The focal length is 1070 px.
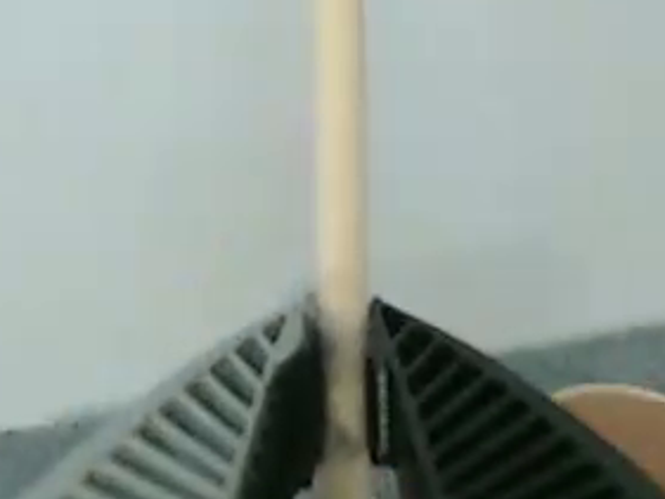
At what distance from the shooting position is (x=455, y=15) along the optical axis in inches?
17.54

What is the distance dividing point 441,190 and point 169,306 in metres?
0.139

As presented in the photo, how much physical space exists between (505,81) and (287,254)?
0.428ft

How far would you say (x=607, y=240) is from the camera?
545 millimetres

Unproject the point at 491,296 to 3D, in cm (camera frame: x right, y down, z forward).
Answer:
(8.1, 2.4, 55.4)

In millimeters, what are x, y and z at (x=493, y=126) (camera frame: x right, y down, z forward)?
(73, -56, 487)

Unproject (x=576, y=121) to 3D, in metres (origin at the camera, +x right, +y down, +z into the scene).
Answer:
(0.114, -0.059, 0.494)

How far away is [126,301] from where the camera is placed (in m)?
0.513

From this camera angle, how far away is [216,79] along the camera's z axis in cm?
44.6

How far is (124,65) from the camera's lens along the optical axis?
434 mm

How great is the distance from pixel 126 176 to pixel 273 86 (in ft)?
0.244

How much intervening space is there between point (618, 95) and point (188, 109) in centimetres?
19.6

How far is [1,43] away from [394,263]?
0.687 ft

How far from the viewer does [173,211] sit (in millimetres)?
485

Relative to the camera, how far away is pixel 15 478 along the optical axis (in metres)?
0.504

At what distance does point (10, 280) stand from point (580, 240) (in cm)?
27.1

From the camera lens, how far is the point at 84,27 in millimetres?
421

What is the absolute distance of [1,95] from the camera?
0.433 meters
